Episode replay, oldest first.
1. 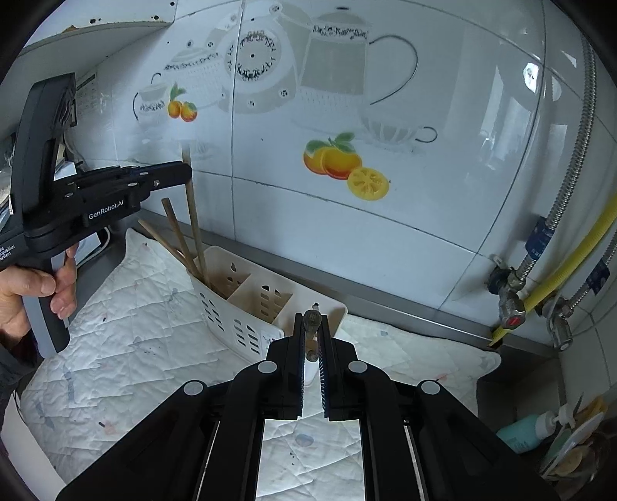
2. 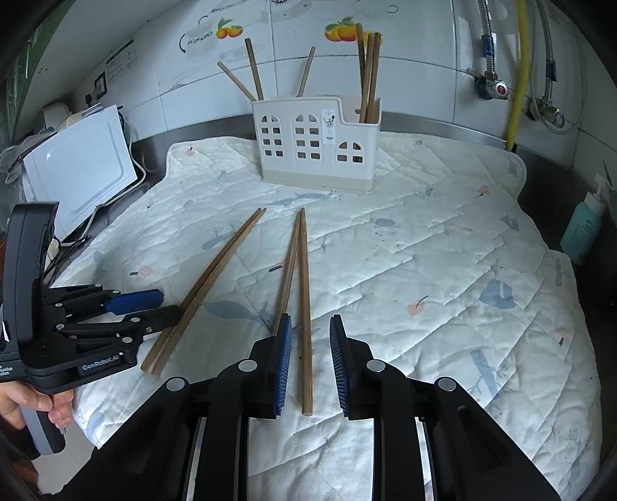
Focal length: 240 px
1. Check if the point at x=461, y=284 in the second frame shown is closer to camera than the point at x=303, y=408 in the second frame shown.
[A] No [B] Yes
A
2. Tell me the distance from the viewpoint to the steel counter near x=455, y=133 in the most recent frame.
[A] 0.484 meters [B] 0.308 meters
B
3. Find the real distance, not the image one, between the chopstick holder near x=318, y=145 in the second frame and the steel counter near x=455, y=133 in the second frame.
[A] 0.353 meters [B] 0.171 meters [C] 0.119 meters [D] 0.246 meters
D
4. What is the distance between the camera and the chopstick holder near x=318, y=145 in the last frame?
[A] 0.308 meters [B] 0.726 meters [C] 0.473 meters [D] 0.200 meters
A
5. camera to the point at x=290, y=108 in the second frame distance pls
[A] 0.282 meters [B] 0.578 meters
A
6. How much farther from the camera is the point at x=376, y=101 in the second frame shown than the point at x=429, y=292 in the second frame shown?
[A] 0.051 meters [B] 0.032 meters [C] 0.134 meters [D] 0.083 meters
D
